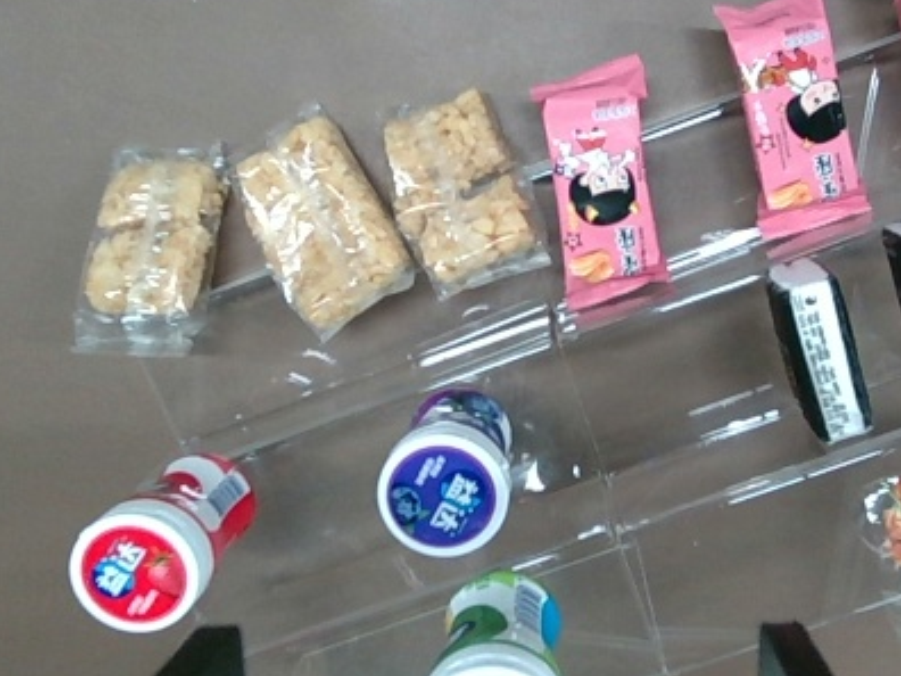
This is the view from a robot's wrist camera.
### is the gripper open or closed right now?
It's open, with the two dark fingers well apart.

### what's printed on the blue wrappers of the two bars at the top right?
Those wrappers are pink, not blue, and they show a cartoon character with black hair.

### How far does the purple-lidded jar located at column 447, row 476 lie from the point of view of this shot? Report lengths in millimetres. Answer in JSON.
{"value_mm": 360}

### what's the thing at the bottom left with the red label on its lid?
a white-capped red gum bottle

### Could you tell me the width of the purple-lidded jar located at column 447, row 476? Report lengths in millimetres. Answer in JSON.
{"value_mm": 53}

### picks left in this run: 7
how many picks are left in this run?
There are 7 picks left.

